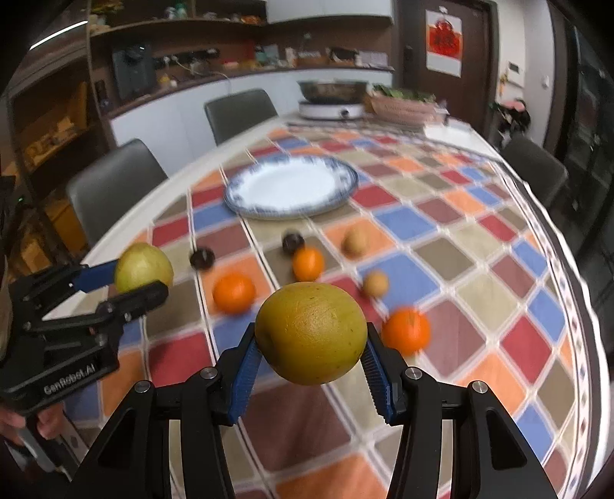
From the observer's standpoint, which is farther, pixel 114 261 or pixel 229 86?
pixel 229 86

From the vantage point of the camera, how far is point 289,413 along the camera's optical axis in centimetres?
14.7

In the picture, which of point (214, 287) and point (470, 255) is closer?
point (214, 287)

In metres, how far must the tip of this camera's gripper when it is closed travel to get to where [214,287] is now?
0.112

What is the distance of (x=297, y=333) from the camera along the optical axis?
0.082 m

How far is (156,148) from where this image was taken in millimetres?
794

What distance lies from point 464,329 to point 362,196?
232 millimetres

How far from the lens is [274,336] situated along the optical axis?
0.086 meters

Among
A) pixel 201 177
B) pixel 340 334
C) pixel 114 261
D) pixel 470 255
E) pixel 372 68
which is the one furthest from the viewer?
pixel 372 68

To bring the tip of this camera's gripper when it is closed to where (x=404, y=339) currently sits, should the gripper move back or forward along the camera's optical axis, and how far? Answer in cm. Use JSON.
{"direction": "forward", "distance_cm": 2.7}

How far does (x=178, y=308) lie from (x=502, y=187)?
0.624 metres

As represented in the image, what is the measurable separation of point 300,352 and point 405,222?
0.261 metres

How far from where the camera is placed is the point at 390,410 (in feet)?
0.204

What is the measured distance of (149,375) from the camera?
16.2cm

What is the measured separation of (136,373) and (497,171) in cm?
79.6

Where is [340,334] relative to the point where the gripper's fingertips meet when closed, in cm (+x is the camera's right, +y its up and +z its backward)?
(1.0, 1.1, 4.6)

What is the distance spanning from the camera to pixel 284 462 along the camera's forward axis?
12.0 cm

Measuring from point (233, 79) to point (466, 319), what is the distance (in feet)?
5.114

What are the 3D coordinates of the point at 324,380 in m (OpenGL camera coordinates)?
(0.006, -0.047, -0.087)

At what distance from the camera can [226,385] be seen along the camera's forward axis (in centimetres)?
7.0

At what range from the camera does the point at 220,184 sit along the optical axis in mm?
399

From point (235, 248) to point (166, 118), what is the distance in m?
0.994

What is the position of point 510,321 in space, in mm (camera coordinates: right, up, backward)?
(209, -59, -177)

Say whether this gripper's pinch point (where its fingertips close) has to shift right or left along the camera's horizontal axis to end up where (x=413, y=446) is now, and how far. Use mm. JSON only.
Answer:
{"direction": "right", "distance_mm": 24}

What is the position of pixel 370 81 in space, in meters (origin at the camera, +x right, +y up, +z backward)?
(0.461, 1.406, -1.370)

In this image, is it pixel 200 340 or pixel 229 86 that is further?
pixel 229 86

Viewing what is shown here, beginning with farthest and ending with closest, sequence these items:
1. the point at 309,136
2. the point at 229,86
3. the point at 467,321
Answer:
the point at 229,86
the point at 309,136
the point at 467,321
